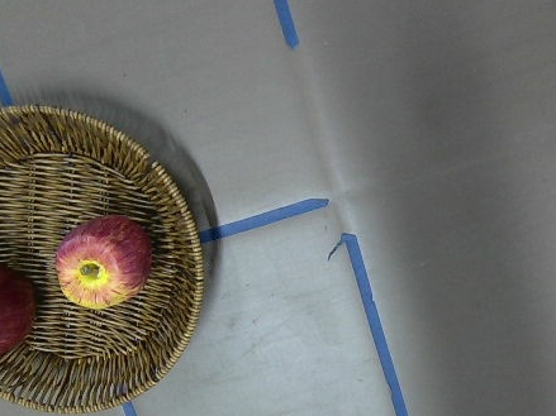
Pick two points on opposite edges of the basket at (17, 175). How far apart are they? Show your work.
Physical span: about 25.0 cm
Edges: (55, 108), (55, 411)
Apparent span = 411 - 108 = 303 px
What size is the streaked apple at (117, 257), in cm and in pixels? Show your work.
Physical span: about 6.9 cm
Edges: (58, 277), (151, 246)
Apparent span = sqrt((151 - 58)^2 + (277 - 246)^2) = 98 px
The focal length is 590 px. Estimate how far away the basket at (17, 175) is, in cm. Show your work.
Depth = focal length * physical span / apparent span = 590 * 25.0 / 303 = 48.7 cm
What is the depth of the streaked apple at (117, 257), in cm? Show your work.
Depth = focal length * physical span / apparent span = 590 * 6.9 / 98 = 41.5 cm
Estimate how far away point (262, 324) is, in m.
0.507
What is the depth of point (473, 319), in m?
0.494
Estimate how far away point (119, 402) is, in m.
0.489
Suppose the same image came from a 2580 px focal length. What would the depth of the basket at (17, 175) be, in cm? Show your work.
Depth = focal length * physical span / apparent span = 2580 * 25.0 / 303 = 212.9 cm
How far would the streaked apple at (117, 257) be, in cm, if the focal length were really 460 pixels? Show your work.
Depth = focal length * physical span / apparent span = 460 * 6.9 / 98 = 32.4 cm
